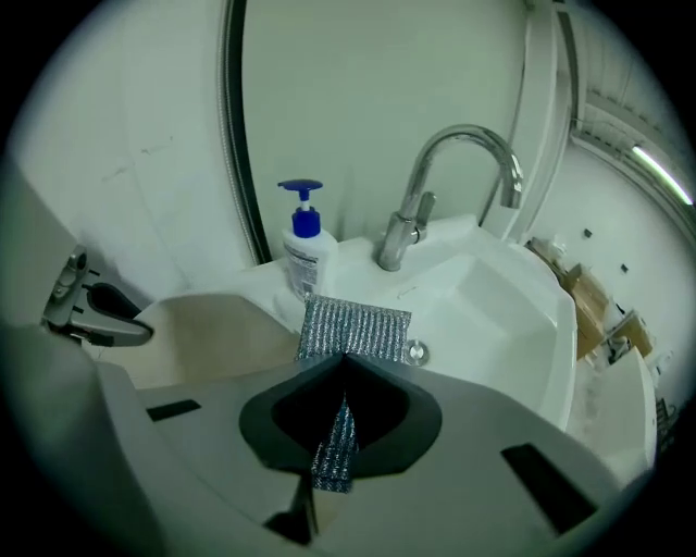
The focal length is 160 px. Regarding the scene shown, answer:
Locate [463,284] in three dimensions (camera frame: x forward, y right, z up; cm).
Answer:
(44.0, 35.3, -2.6)

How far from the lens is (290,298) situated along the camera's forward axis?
25.0cm

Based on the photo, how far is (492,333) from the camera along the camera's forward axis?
14.02 inches

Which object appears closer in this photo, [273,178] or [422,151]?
[422,151]

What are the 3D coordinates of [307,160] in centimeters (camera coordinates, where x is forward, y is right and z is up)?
(27.1, -7.8, 22.0)

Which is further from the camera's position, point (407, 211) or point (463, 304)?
point (463, 304)

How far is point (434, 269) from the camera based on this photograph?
0.343 meters

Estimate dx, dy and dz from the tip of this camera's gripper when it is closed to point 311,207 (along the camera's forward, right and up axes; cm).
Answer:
(5.7, -3.1, 12.5)

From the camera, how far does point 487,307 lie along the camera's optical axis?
1.271 ft

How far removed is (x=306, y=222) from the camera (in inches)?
6.30

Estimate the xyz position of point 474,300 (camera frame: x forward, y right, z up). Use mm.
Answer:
(416, 377, -75)

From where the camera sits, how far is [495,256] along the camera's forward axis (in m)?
0.417

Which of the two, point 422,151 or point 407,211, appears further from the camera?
point 407,211

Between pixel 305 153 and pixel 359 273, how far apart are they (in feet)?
0.821

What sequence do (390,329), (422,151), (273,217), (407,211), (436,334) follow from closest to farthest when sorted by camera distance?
(390,329)
(422,151)
(407,211)
(273,217)
(436,334)

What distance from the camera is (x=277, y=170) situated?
10.05 inches

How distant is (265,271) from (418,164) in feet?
0.893

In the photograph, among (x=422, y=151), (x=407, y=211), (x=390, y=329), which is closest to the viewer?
(x=390, y=329)

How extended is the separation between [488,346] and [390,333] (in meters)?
0.433

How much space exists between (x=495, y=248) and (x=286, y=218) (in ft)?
2.117

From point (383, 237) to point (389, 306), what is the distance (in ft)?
0.460

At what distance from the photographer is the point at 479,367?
11.93 inches

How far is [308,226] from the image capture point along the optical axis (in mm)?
162

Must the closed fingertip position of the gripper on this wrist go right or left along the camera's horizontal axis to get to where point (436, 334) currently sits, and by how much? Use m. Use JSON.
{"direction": "right", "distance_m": 0.226}

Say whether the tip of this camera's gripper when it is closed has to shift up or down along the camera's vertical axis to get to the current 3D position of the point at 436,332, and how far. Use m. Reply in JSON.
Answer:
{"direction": "down", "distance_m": 0.088}

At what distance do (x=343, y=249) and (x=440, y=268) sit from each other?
0.238 m

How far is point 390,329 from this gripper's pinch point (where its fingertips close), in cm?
4.1
